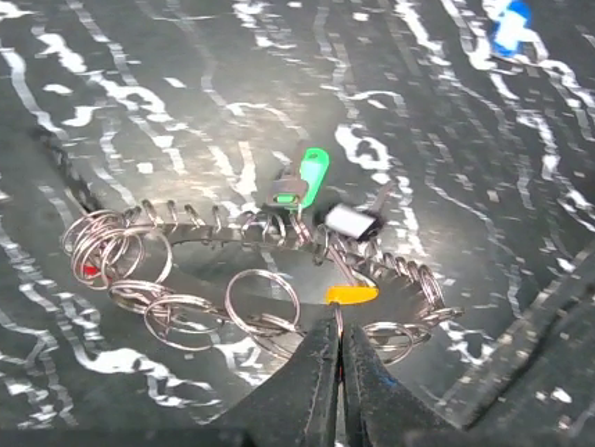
depth excess of the spot at 266,57 over the spot at 43,419: 5.9 cm.
depth excess of the spot at 523,183 over the spot at 248,388: 6.7 cm.
measured distance the spot at 523,183 to the spot at 266,57: 21.9 cm.
3D dist the spot at 397,132 to the spot at 248,388: 21.0 cm.
the spot at 205,201 observed depth: 36.4 cm.
depth to the spot at 58,27: 35.6 cm.
depth reading for the spot at 397,132: 40.2 cm.
